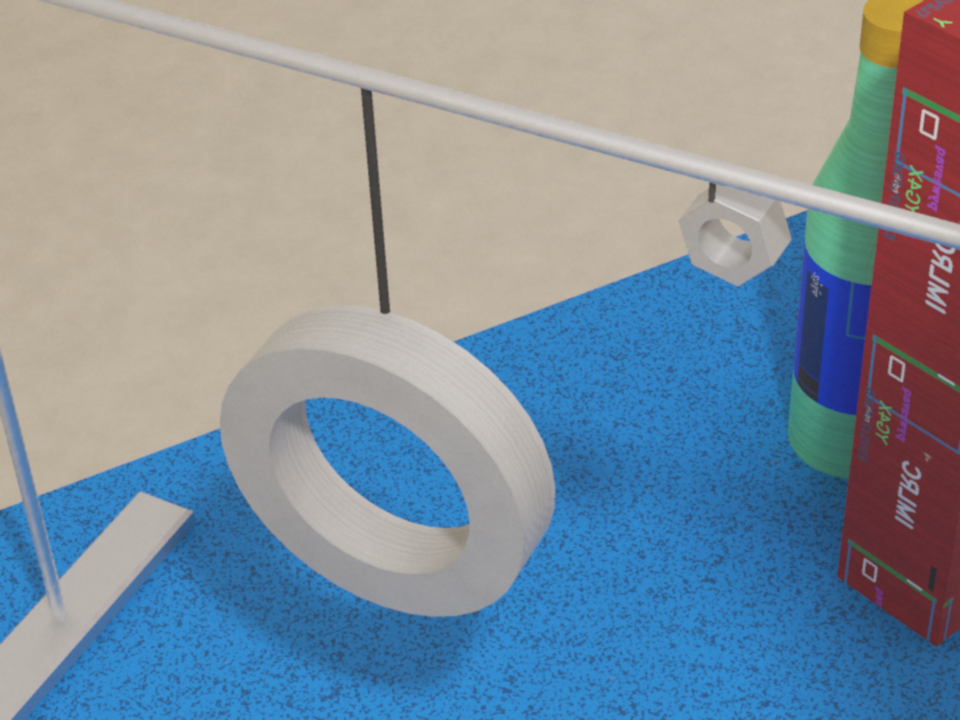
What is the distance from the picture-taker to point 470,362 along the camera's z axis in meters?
0.64

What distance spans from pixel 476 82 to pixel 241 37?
2182 millimetres

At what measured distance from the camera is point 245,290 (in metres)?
2.44

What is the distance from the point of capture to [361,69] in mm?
588

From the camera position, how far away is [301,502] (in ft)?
2.29

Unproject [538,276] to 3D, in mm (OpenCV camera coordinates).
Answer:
(71, -101, 2439)

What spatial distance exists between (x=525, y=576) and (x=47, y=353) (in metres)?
1.56

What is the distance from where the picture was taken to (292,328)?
65.8 centimetres

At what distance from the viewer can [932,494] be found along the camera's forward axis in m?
0.81

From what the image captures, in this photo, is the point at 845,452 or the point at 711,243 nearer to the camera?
the point at 711,243

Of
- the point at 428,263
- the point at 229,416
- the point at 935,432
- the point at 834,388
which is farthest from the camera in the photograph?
the point at 428,263

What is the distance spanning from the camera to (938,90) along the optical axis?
27.65 inches

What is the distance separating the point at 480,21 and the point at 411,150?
329mm

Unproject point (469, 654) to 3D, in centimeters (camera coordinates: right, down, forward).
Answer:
(-0.4, 12.6, 86.0)

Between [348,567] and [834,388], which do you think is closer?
[348,567]

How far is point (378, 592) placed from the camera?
27.63 inches

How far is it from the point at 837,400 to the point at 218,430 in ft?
0.97
